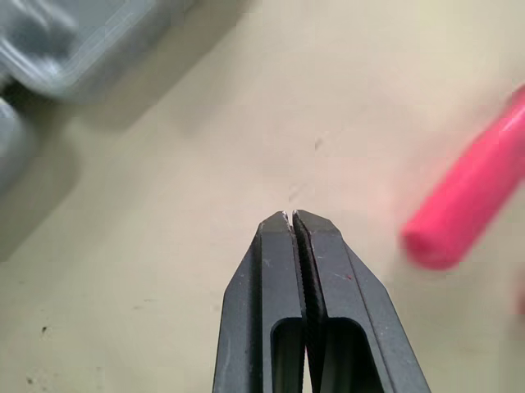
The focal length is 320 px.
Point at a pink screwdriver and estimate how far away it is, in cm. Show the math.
Position in the image: (467, 209)
Endpoints: (454, 162), (504, 201)
Size in pixels = √((504 - 454)² + (201 - 162)²) = 63 px
Actual size ≈ 2.2 cm
Distance from the camera = focal length · actual size / size in pixels = 320 · 2.2 / 63 = 11.2 cm
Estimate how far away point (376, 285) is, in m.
0.067
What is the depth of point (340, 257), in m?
0.071
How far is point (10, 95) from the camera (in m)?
0.109
